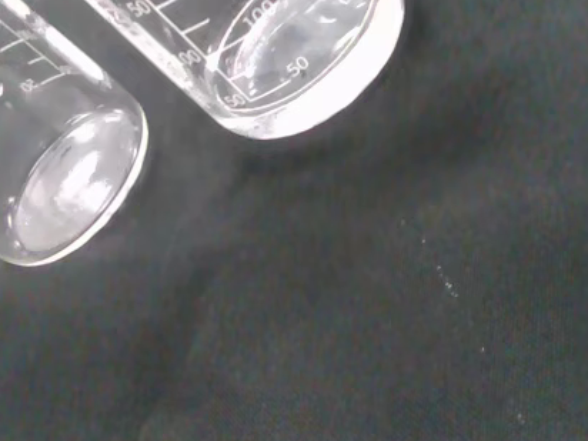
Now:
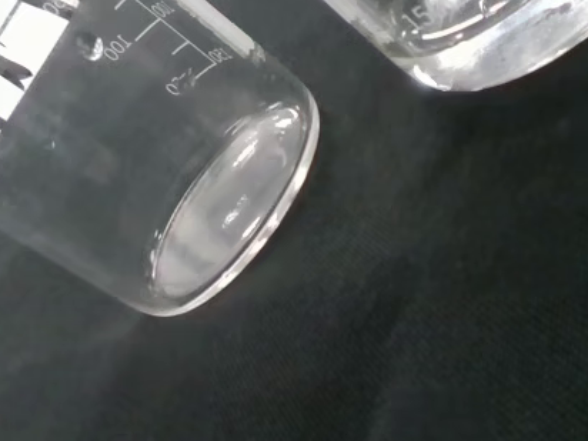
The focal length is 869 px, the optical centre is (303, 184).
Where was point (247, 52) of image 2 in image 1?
[97, 79]
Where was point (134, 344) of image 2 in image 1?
[2, 284]
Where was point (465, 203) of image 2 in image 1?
[250, 215]
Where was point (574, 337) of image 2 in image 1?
[303, 303]
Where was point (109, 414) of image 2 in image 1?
out of view
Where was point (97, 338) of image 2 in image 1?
out of view
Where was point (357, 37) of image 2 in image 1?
hidden
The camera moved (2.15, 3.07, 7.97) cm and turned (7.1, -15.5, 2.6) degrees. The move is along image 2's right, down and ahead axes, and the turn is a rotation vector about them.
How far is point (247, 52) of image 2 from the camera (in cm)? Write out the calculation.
In image 1: (97, 79)
Lens distortion: small
Without the rotation = (97, 79) rotated by (-7.1, 15.5, -2.6) degrees = (335, 193)
Parallax in y = 193 − 52 = 141 px
Pixels from centre = 193 − 184 = 9 px
Depth = (focal length × move down − pixels from centre × move ahead) ÷ parallax = (869 × 3.07 − 9 × 7.97) ÷ 141 = (2667.83 − 71.73) ÷ 141 = 2596.1 ÷ 141 = 18.4 cm
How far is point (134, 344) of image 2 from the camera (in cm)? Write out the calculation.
In image 1: (2, 284)
Lens distortion: small
Without the rotation = (2, 284) rotated by (-7.1, 15.5, -2.6) degrees = (252, 395)
Parallax in x = 252 − 134 = 118 px
Pixels from centre = 252 − 303 = -51 px
Depth = (focal length × move right − pixels from centre × move ahead) ÷ parallax = (869 × 2.15 − (-51) × 7.97) ÷ 118 = (1868.35 − (-406.47)) ÷ 118 = 2274.82 ÷ 118 = 19.3 cm
